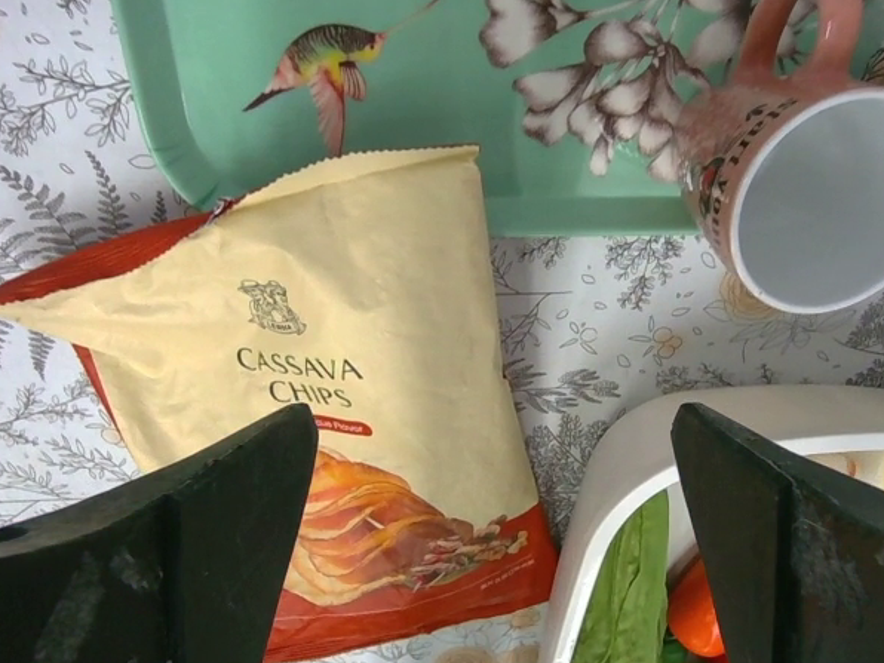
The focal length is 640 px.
Question: If the wrist turned the camera toward the mug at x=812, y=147, would it be turning left or right?
Answer: right

Question: Suppose a fan blew on the mug from the side that faces away from the centre of the picture. Which way would it get pushed, left or right?
Answer: left

